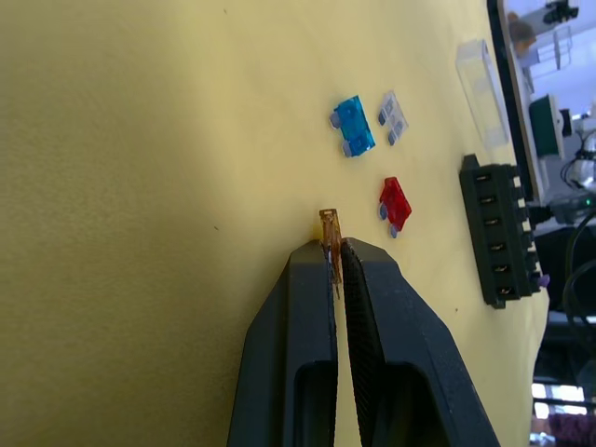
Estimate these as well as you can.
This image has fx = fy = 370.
Estimate depth: the orange fuse near (330, 244).
a. 103 mm
b. 147 mm
=> a. 103 mm
Give the depth of the spot at pixel (350, 73) relative to the camera.
a. 223 mm
b. 139 mm
c. 86 mm
=> b. 139 mm
Compute the depth of the spot at pixel (174, 31) in camera coordinates.
a. 79 mm
b. 47 mm
c. 133 mm
=> a. 79 mm
Camera distance of the spot at pixel (236, 142)?
a. 40 mm
b. 59 mm
c. 88 mm
d. 27 mm
=> c. 88 mm
If you measured straight from the orange fuse near (330, 244) to the spot at pixel (104, 230) with a ruler, what would you get?
a. 58 mm
b. 113 mm
=> a. 58 mm
For this image, determine the depth of the spot at pixel (212, 185).
a. 80 mm
b. 357 mm
c. 132 mm
d. 217 mm
=> a. 80 mm
